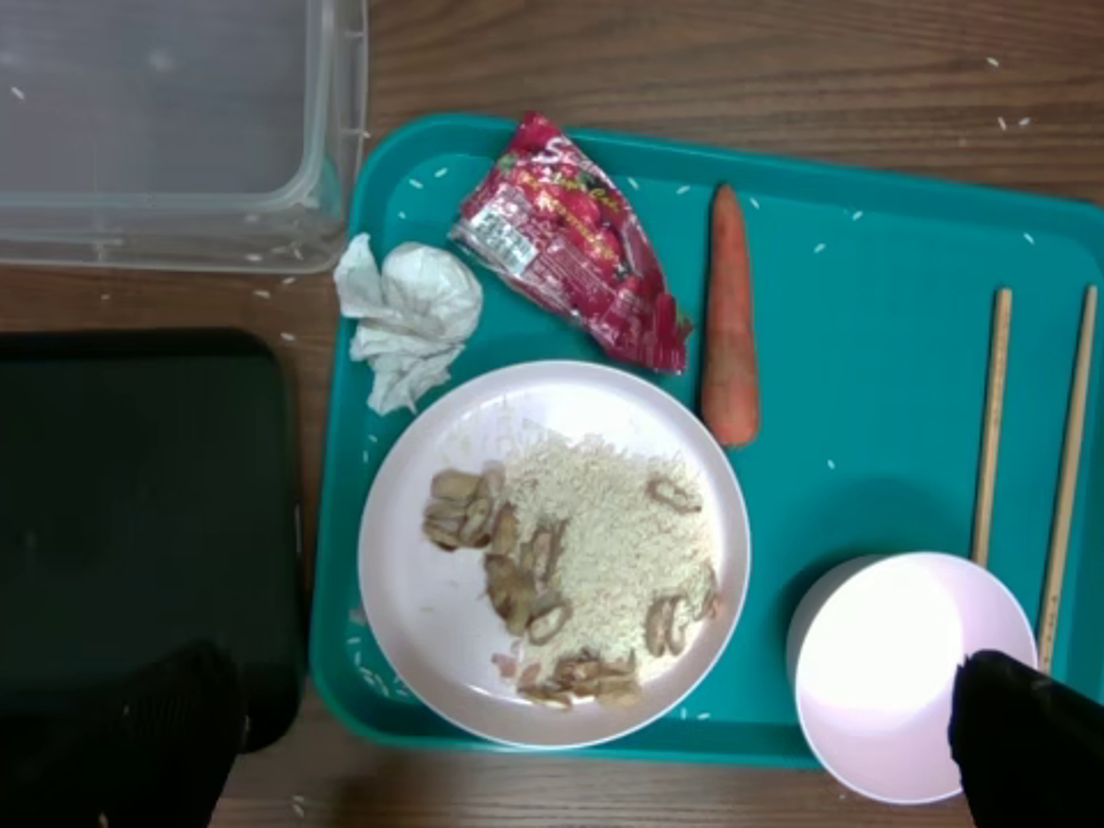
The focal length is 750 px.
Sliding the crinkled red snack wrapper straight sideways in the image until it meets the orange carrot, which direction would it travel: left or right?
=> Right.
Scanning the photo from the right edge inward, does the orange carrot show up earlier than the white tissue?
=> Yes.
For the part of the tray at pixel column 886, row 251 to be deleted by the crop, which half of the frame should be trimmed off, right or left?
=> Right.
